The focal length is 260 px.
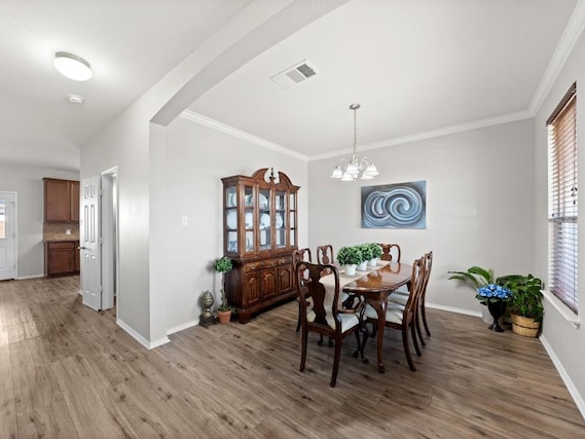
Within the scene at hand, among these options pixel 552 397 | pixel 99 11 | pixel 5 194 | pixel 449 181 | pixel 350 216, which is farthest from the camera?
pixel 5 194

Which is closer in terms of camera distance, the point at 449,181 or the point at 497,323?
the point at 497,323

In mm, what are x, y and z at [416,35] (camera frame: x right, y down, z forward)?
(898, -1335, 1934)

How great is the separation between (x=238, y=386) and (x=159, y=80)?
9.32 feet

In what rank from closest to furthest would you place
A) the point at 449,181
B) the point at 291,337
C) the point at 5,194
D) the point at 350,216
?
the point at 291,337, the point at 449,181, the point at 350,216, the point at 5,194

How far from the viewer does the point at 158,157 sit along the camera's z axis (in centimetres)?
279

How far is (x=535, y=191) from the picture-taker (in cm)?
326

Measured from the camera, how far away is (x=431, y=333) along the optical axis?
3.10 m

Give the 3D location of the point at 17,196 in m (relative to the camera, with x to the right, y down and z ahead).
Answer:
(-6.36, -0.52, 5.88)

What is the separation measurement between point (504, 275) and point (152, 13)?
14.9ft

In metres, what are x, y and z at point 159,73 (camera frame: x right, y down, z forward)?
(-1.23, -1.35, 2.40)

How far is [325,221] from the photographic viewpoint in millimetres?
5151

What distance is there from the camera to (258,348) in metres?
2.72

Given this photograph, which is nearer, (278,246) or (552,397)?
(552,397)

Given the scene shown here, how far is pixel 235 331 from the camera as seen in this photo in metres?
3.12

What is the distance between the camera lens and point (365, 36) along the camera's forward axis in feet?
6.32

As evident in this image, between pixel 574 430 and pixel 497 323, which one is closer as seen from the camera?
pixel 574 430

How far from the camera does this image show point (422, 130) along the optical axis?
12.8ft

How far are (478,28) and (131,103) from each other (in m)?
3.34

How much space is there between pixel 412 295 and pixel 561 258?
4.80ft

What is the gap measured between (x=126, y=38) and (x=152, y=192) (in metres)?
1.36

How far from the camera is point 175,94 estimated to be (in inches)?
90.4

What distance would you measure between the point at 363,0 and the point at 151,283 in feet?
9.79
